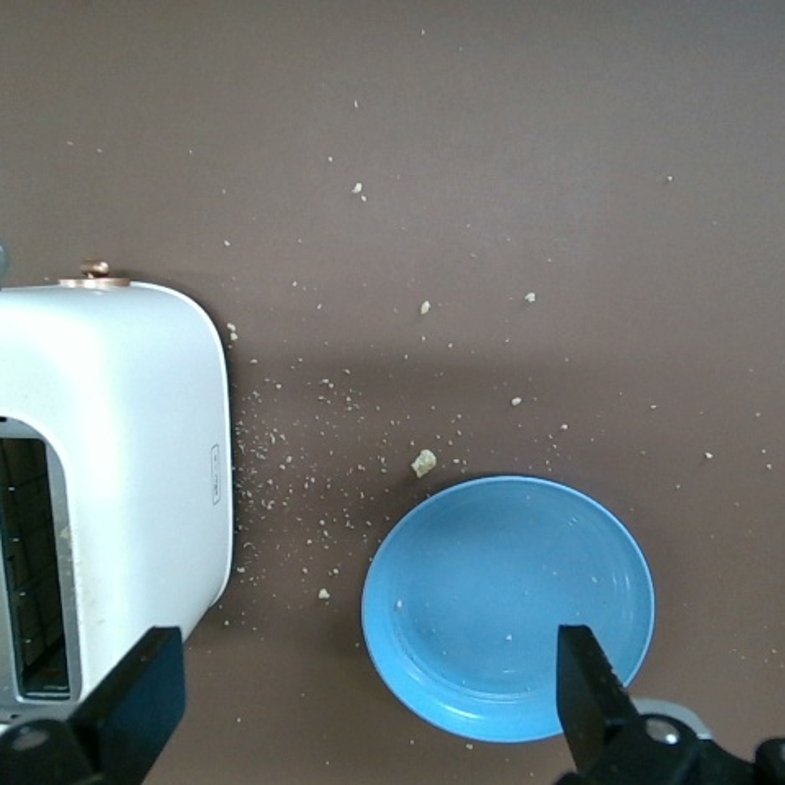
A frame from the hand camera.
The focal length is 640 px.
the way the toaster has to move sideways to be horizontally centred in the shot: right.
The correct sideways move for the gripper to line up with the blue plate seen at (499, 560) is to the right.
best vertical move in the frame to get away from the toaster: down
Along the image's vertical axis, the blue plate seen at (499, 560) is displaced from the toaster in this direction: down.
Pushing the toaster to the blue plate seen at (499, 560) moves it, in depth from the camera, farther
